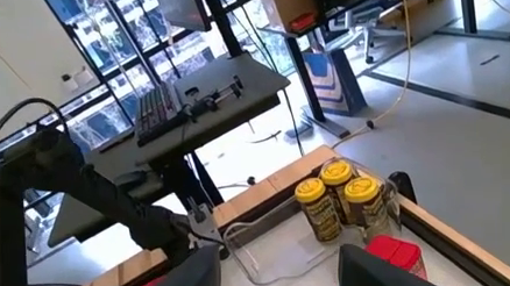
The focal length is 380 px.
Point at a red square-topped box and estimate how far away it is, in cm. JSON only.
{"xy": [392, 250], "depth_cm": 48.9}
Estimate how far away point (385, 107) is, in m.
2.69
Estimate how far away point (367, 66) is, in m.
3.37
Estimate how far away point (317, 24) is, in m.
2.25
